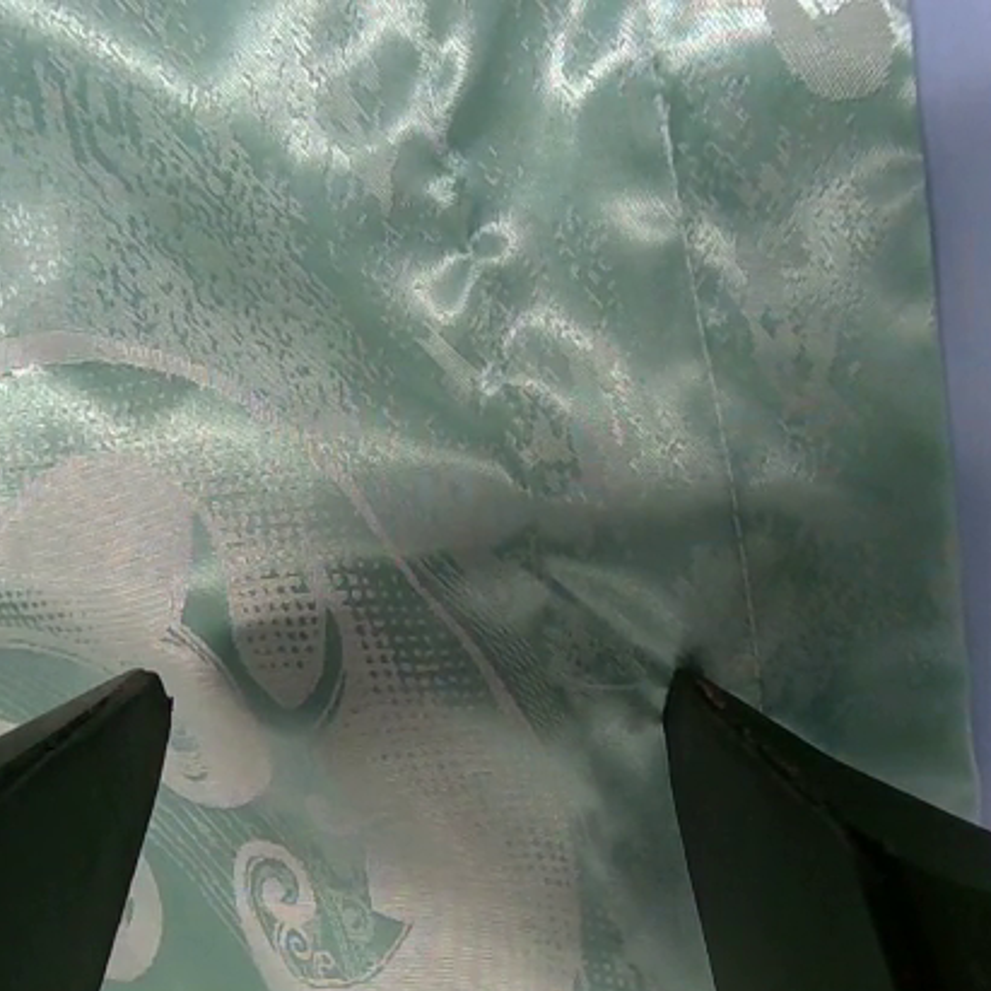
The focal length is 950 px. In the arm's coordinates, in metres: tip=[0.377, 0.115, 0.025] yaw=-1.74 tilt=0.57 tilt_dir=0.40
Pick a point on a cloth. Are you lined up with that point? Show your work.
Cloth: at (386, 372)
Going straight down, the gripper lands at: (438, 667)
Gap right in the picture ≈ -0.007 m
Gap up in the picture ≈ 0.048 m
Picture right, in the arm's axes = (cos(yaw), sin(yaw)) = (cos(-1.74), sin(-1.74)) = (-0.168, -0.986)
Picture up, in the arm's axes = (-sin(yaw), cos(yaw)) = (0.986, -0.168)
Move = gap right × picture right + gap up × picture up = -0.007 × (-0.168, -0.986) + 0.048 × (0.986, -0.168) = (0.049, -0.001) m
Goal = tip + move = (0.377, 0.115) + (0.049, -0.001) = (0.426, 0.114) m
Length of the move = √(0.049² + (-0.001)²) = 0.049 m
Lined up (within 0.02 m)? 0.049 ≥ 0.02, so no
